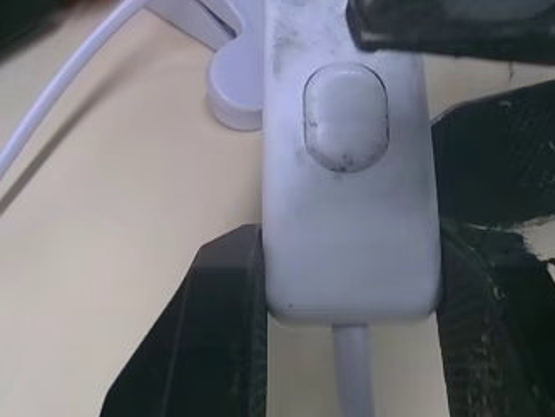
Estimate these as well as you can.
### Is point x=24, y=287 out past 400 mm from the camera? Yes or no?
no

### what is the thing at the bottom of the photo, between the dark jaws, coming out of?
the end of the white casing

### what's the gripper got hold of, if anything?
a white plastic box with rounded corners

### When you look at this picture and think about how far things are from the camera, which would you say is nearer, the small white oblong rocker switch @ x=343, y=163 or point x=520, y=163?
small white oblong rocker switch @ x=343, y=163

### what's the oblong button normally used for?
it's pressed to turn something electrical on or off.

